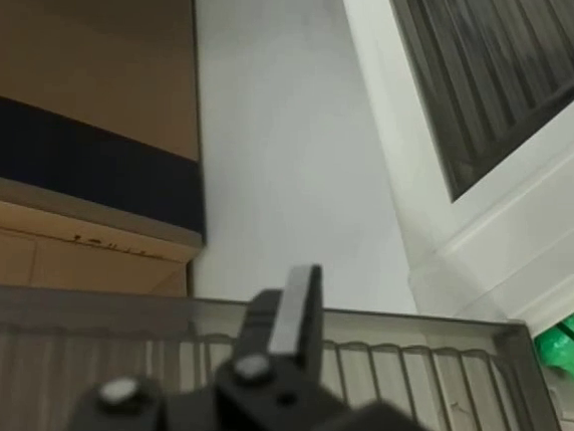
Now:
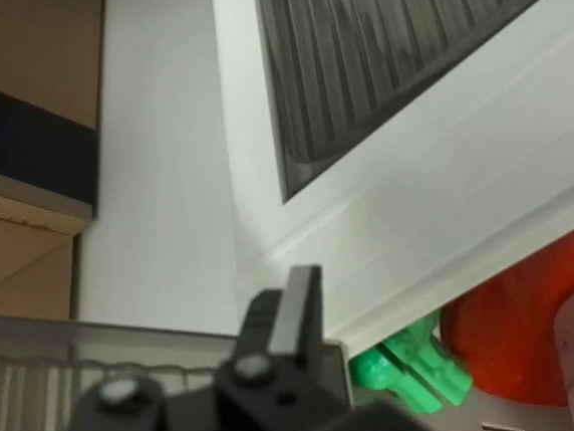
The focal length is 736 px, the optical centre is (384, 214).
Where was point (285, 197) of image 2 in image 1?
[453, 196]
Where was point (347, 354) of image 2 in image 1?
[533, 332]
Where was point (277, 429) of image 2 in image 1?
on the gripper
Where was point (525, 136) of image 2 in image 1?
out of view
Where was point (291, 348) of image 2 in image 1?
on the gripper
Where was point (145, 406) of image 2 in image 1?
on the gripper
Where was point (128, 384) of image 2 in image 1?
on the gripper
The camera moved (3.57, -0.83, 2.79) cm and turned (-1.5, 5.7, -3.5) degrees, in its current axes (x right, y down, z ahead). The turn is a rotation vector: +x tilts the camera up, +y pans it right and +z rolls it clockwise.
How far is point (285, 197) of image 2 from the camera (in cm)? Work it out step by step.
Match in image 1: (453, 196)
Lens distortion: small
Corrected for the turn = (453, 196) rotated by (1.5, -5.7, 3.5) degrees = (381, 179)
Parallax in x = 381 - 285 = 96 px
Pixels from centre = 381 - 384 = -3 px
Depth = (focal length * move right - pixels from centre * move ahead) / parallax = (736 * 3.57 - (-3) * 2.79) / 96 = (2627.52 - (-8.37)) / 96 = 2635.89 / 96 = 27.5 cm
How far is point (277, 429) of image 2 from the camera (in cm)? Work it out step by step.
Match in image 1: it moves with the camera, so can't triangulate
Depth ≈ 10.1 cm
